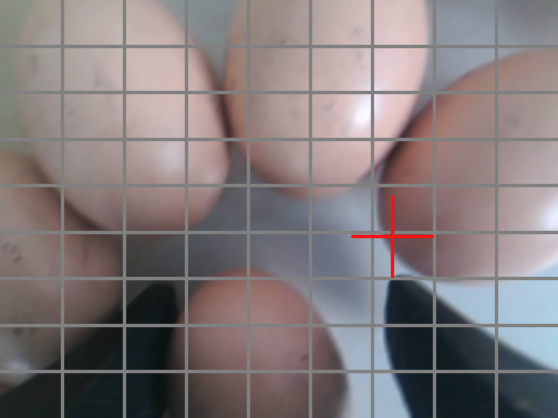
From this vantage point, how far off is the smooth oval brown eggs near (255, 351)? The depth is 87 mm.
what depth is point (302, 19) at I'd estimate 79 mm.
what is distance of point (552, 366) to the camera Around 137 mm.
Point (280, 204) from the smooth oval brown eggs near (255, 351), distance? That's roughly 53 mm.
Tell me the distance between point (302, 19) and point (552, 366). Roughly 127 mm.
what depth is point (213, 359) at Looks like 88 mm.
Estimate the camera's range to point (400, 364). Point (400, 364) sits about 111 mm away.
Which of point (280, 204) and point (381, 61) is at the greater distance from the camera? Point (280, 204) is the farther one.
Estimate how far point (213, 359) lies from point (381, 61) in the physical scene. 65 mm or so.
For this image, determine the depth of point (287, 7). Its depth is about 80 mm.
